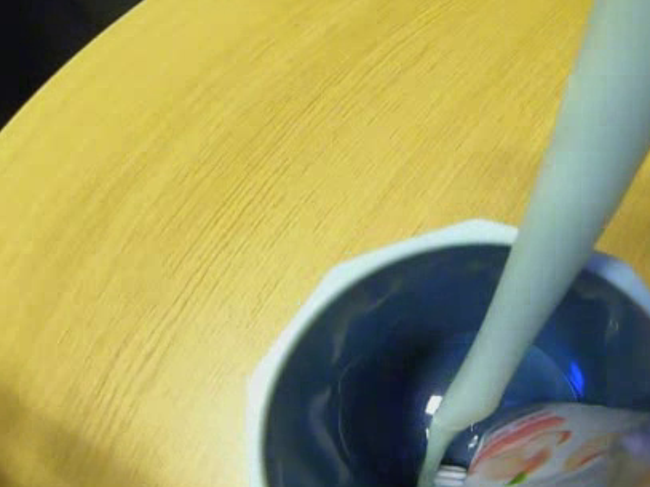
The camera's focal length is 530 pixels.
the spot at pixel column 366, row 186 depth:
0.262 m.
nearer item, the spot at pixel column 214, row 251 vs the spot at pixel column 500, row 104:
The spot at pixel column 500, row 104.
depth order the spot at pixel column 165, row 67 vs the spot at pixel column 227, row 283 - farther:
The spot at pixel column 165, row 67.
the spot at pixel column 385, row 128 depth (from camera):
0.272 m.
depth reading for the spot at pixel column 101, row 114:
0.435 m.
